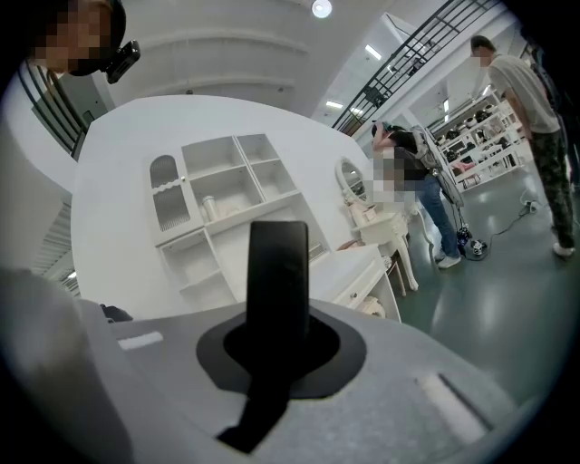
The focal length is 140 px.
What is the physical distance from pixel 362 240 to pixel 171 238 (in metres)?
1.55

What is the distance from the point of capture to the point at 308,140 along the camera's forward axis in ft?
5.07

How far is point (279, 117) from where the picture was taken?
1.51 meters

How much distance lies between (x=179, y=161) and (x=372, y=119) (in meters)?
4.33

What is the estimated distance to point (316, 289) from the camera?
1.726ft

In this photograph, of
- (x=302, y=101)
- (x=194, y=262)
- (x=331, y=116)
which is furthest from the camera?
(x=331, y=116)

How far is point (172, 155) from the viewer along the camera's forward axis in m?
0.68

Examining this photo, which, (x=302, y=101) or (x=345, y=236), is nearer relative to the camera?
(x=345, y=236)

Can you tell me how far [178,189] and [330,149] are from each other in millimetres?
1784

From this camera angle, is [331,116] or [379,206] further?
[331,116]

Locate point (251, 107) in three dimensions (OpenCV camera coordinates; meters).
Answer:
(-0.452, -1.550, 1.386)

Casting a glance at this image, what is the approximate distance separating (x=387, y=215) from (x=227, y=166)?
1.50 meters

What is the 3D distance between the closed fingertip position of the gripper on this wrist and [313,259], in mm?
885

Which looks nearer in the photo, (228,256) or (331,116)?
(228,256)

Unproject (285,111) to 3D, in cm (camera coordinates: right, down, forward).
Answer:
(-1.3, -165.6, 160.1)

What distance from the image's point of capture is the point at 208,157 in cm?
95.8

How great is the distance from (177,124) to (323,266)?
5.854ft

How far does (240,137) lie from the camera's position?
933mm

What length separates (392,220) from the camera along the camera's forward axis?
992 mm

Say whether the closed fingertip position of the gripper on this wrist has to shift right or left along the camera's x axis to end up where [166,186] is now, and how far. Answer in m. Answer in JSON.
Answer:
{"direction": "left", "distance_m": 0.694}

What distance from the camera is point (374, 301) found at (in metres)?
0.69

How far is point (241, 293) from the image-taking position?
0.86 m

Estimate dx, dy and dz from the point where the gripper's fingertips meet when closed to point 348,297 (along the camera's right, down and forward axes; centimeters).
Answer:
(25.3, 22.4, 38.1)

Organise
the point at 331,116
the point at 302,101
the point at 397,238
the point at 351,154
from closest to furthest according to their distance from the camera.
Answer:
1. the point at 397,238
2. the point at 351,154
3. the point at 302,101
4. the point at 331,116

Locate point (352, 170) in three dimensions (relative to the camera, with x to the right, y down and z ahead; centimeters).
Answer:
(91.0, -79.5, 170.0)

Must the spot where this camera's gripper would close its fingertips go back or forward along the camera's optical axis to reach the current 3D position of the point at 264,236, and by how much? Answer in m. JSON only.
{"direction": "back", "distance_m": 0.041}

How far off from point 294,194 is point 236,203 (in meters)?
0.45
